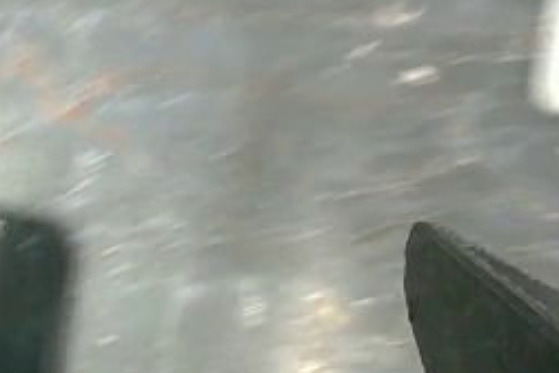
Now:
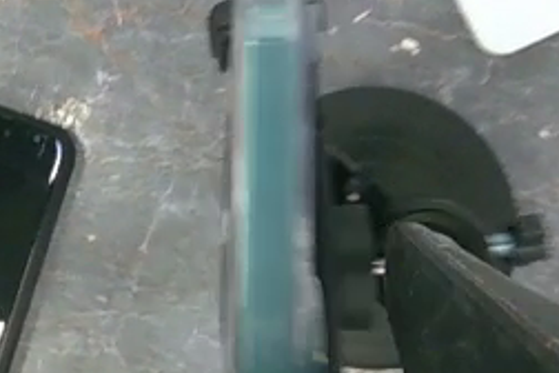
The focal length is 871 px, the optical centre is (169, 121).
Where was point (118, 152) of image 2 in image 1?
[121, 239]
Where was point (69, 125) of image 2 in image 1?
[60, 218]
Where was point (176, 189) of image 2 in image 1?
[193, 271]
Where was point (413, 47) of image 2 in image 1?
[422, 76]
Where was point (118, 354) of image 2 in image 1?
out of view
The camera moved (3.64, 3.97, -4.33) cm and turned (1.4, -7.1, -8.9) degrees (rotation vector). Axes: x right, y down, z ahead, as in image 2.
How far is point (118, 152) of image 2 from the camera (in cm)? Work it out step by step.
Match in image 1: (121, 239)
Lens distortion: small
Without the rotation = (121, 239) rotated by (-1.4, 7.1, 8.9) degrees = (209, 260)
Disparity in y = 260 - 152 = 108 px
Pixels from centre = 260 - 121 = 139 px
Depth = (focal length * move down - pixels from centre * move ahead) / disparity = (871 * 3.97 - 139 * (-4.33)) / 108 = (3457.87 - (-601.87)) / 108 = 4059.74 / 108 = 37.6 cm
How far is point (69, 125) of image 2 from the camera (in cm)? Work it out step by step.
Match in image 1: (60, 218)
Lens distortion: small
Without the rotation = (60, 218) rotated by (-1.4, 7.1, 8.9) degrees = (153, 229)
Disparity in y = 229 - 125 = 104 px
Pixels from centre = 229 - 121 = 108 px
Depth = (focal length * move down - pixels from centre * move ahead) / disparity = (871 * 3.97 - 108 * (-4.33)) / 104 = (3457.87 - (-467.64)) / 104 = 3925.51 / 104 = 37.7 cm
